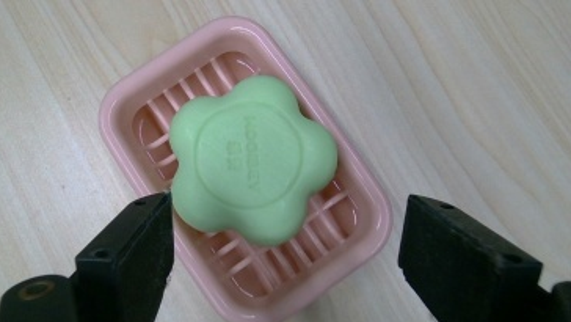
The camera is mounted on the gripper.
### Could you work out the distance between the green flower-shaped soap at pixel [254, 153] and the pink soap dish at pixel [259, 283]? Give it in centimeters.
about 6.1cm

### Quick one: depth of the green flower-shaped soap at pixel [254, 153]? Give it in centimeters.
about 12.1cm

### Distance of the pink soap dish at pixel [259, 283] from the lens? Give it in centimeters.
about 15.0cm

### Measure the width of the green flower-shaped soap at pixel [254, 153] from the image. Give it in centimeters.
about 5.7cm

